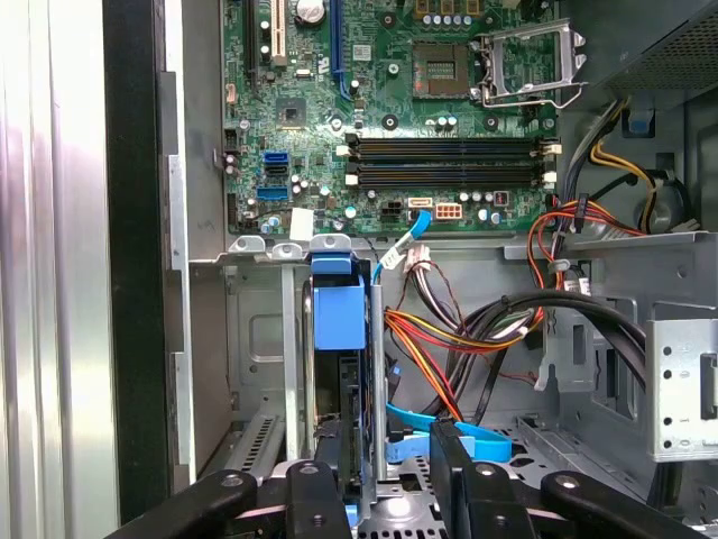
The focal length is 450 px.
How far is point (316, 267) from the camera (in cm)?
18.0
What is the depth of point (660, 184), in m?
0.342
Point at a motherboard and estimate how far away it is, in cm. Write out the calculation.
Pixel: (360, 124)
Edge pixels: (224, 117), (555, 117)
Span in the image = 555 - 224 = 331 px
Physical span: about 24.6 cm
Depth = focal length * physical span / span in the image = 450 * 24.6 / 331 = 33.4 cm
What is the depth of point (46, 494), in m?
0.339
